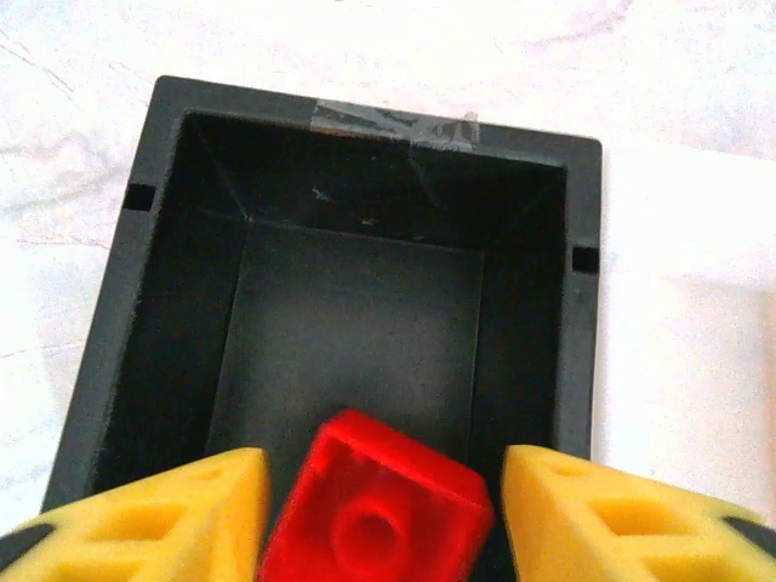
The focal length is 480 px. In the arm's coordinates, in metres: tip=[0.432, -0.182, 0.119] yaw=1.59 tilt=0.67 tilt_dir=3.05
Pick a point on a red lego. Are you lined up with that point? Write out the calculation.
Red lego: at (375, 509)
Spot straight below the gripper: (372, 451)
Offset right in the image ≈ 0.001 m
Offset up in the image ≈ -0.015 m
Image right, in the arm's axes = (cos(yaw), sin(yaw)) = (cos(1.59), sin(1.59)) = (-0.019, 1.000)
Image up, in the arm's axes = (-sin(yaw), cos(yaw)) = (-1.000, -0.019)
Move = offset right * image right + offset up * image up = 0.001 * (-0.019, 1.000) + (-0.015) * (-1.000, -0.019) = (0.015, 0.001) m
Goal = tip + move = (0.432, -0.182) + (0.015, 0.001) = (0.447, -0.181) m
Distance to move = sqrt(0.015^2 + 0.001^2) = 0.015 m
Lined up (within 0.02 m)? 0.015 < 0.02, so yes
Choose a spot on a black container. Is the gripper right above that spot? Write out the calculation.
Black container: at (363, 303)
Spot straight below the gripper: (372, 451)
Offset right in the image ≈ 0.000 m
Offset up in the image ≈ 0.050 m
Image right, in the arm's axes = (cos(yaw), sin(yaw)) = (cos(1.59), sin(1.59)) = (-0.019, 1.000)
Image up, in the arm's axes = (-sin(yaw), cos(yaw)) = (-1.000, -0.019)
Move = offset right * image right + offset up * image up = 0.000 * (-0.019, 1.000) + 0.050 * (-1.000, -0.019) = (-0.050, -0.001) m
Goal = tip + move = (0.432, -0.182) + (-0.050, -0.001) = (0.382, -0.183) m
Distance to move = sqrt((-0.050)^2 + (-0.001)^2) = 0.050 m
Lined up (within 0.02 m)? 0.050 >= 0.02, so no
